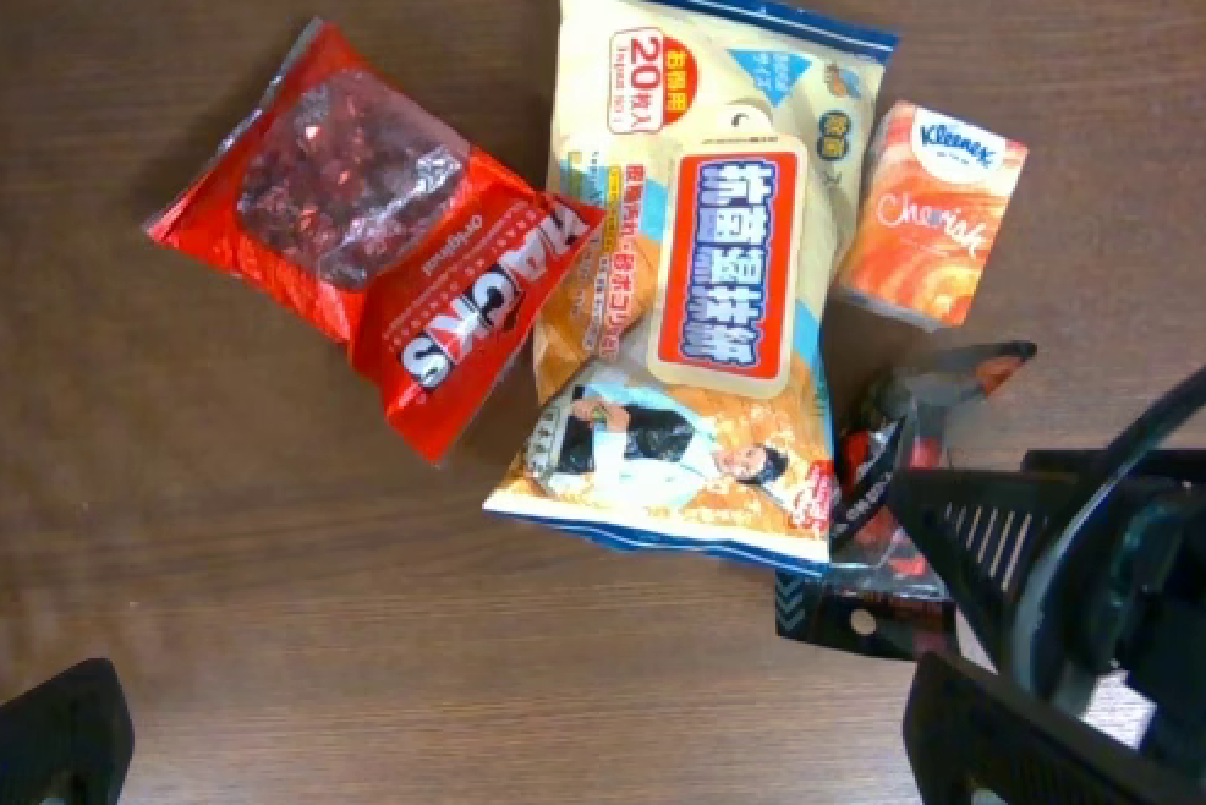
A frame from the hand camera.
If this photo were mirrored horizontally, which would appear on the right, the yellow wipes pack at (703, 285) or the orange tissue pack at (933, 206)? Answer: the yellow wipes pack
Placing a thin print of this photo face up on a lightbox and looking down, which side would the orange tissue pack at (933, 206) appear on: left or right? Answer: right
